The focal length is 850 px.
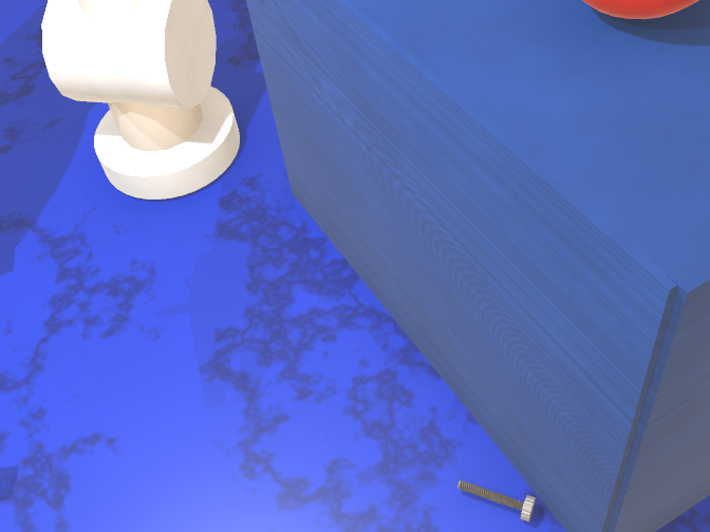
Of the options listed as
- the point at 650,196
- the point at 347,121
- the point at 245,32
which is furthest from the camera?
the point at 245,32

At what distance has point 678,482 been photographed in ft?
1.478

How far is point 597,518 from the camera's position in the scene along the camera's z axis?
0.449 meters

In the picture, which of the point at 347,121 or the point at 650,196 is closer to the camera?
the point at 650,196

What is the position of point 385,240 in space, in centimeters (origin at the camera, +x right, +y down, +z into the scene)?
(1.9, -1.6, 54.3)

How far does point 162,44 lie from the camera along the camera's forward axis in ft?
2.001

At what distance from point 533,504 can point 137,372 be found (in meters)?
0.287

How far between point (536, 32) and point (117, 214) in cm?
43.1

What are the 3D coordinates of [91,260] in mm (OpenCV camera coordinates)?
(-213, -5, 681)

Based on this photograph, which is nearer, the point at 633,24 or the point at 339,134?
the point at 633,24

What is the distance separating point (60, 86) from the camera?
25.77 inches

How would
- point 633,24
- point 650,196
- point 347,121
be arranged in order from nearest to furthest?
1. point 650,196
2. point 633,24
3. point 347,121

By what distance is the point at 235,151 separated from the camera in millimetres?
733

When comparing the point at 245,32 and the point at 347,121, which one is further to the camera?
the point at 245,32

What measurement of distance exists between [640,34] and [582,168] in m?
0.089

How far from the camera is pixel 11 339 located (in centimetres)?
63.8

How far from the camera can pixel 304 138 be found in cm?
59.5

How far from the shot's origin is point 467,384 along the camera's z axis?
0.534 metres

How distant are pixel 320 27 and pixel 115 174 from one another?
0.998 feet

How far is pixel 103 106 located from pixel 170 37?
0.720 ft

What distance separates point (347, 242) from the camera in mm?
625

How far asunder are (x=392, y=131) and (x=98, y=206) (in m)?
0.365

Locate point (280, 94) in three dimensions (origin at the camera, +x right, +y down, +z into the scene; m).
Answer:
(-0.052, -0.121, 0.596)
